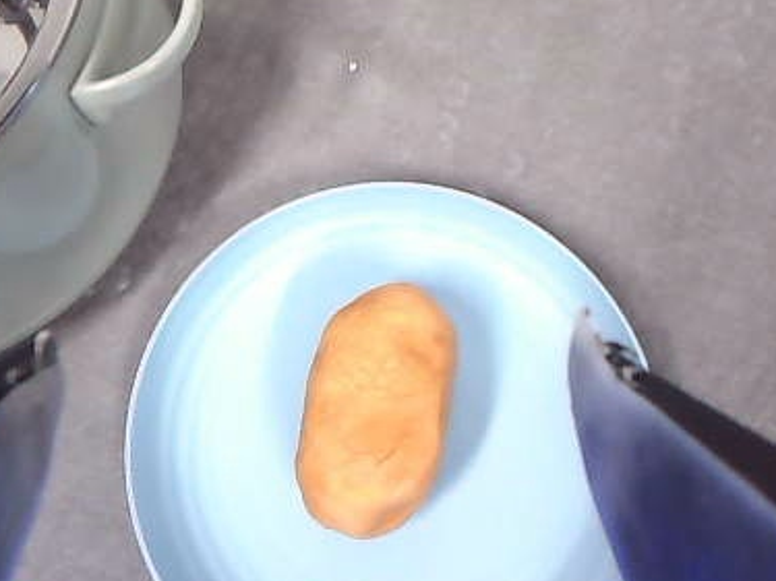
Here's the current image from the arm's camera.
* **the potato seen at [375, 410]_width:** 0.051m
* **the potato seen at [375, 410] length:** 0.091m
